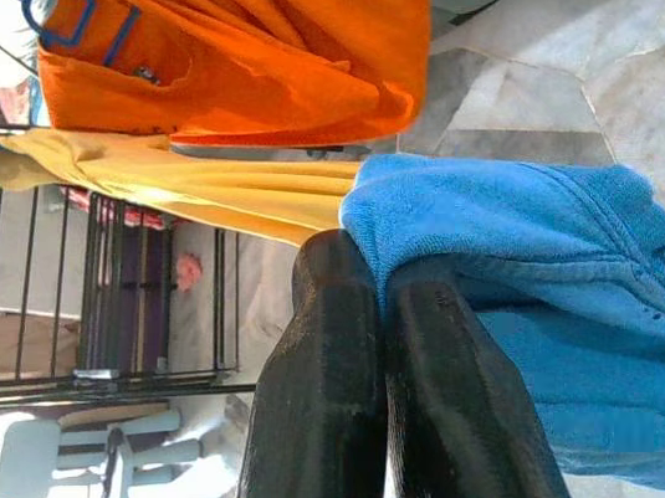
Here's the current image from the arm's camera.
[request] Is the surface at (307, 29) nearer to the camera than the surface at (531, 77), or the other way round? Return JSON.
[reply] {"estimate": "surface at (307, 29)"}
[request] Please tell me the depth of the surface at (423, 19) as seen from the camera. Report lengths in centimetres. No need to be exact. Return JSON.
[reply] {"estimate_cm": 63}
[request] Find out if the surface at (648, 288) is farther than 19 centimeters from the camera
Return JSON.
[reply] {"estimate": false}
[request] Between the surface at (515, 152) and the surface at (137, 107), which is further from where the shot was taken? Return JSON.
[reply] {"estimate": "surface at (515, 152)"}
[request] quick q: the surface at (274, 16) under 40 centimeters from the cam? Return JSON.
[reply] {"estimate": false}
